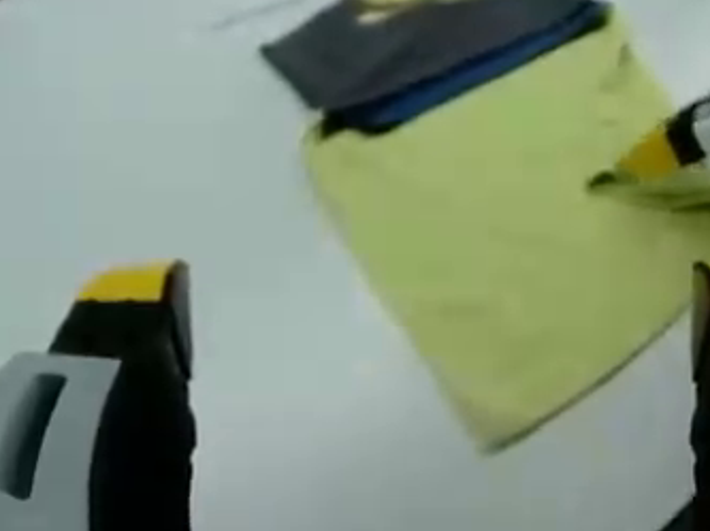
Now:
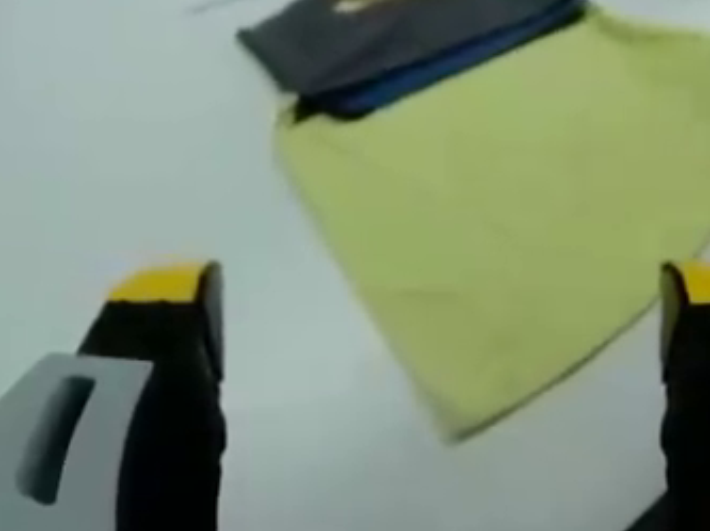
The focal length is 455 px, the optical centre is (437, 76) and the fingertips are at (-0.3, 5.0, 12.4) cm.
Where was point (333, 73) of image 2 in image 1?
[359, 87]
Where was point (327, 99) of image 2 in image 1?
[353, 113]
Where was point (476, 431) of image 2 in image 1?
[513, 441]
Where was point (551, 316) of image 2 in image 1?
[583, 325]
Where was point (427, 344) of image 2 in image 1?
[459, 356]
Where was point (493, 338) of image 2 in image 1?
[526, 348]
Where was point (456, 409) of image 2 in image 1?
[489, 419]
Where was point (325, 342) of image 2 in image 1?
[355, 356]
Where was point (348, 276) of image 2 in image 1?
[376, 290]
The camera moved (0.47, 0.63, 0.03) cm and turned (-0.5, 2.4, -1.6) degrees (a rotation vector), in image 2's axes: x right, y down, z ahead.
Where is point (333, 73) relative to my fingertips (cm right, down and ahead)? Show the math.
In image 1: (359, 87)
Lens distortion: small
Corrected for the turn = (359, 87) rotated by (0.5, -2.4, 1.6) degrees = (339, 81)
Parallax in y = 81 - 73 = 8 px, too small to triangulate
Estimated depth ~ 35.3 cm
Right of the camera = (x - centre x) * depth / focal length = (333 - 437) * 35.3 / 455 = -8.1 cm
Down from the camera = (y - centre y) * depth / focal length = (73 - 76) * 35.3 / 455 = -0.2 cm
From the fingertips = (right, down, depth) - fingertips = (-8.1, -0.2, 35.3) - (-0.3, 5.0, 12.4) = (-7.8, -5.2, 22.9) cm
Between the fingers? no
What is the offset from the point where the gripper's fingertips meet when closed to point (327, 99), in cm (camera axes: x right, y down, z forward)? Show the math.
In image 1: (353, 113)
Lens distortion: small
Corrected for the turn = (353, 113) rotated by (0.5, -2.4, 1.6) degrees = (332, 107)
Parallax in y = 107 - 99 = 8 px, too small to triangulate
Estimated depth ~ 32.5 cm
Right of the camera ~ -8.0 cm
Down from the camera ~ 1.7 cm
From the fingertips = (right, down, depth) - fingertips = (-8.0, 1.7, 32.5) - (-0.3, 5.0, 12.4) = (-7.7, -3.3, 20.1) cm
Between the fingers? no
